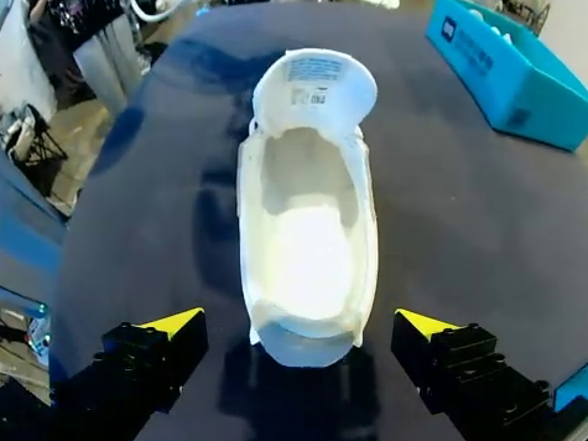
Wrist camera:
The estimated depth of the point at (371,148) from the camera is 29.9 centimetres.
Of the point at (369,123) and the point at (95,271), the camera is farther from the point at (369,123).
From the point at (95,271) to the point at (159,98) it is 30.2 centimetres.
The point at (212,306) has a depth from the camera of 22.1 centimetres.
